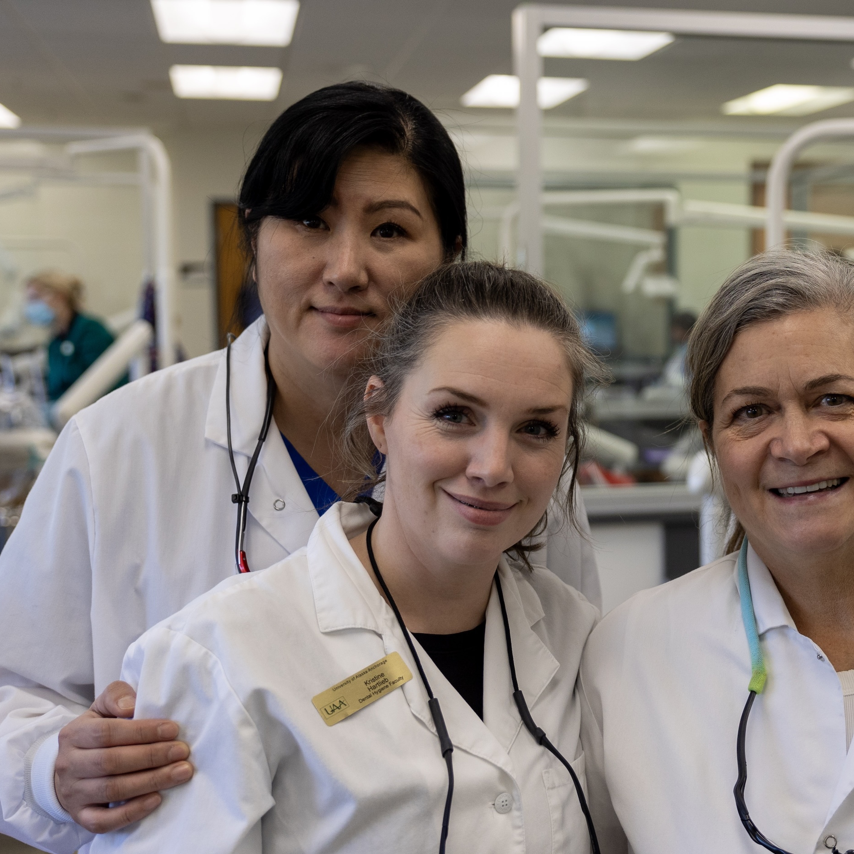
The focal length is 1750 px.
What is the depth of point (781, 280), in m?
1.33
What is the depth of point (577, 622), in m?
1.41
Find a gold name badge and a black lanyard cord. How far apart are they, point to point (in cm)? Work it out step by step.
Gold name badge: at (362, 688), depth ≈ 125.3 cm
Black lanyard cord: at (446, 758), depth ≈ 124.7 cm
Gap across the image ≈ 7.8 cm
Depth gap = 125.3 - 124.7 = 0.6 cm
Distance = √(gap across the image² + depth gap²) = √(7.8² + 0.6²) = 7.8 cm
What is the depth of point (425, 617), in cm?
132.0
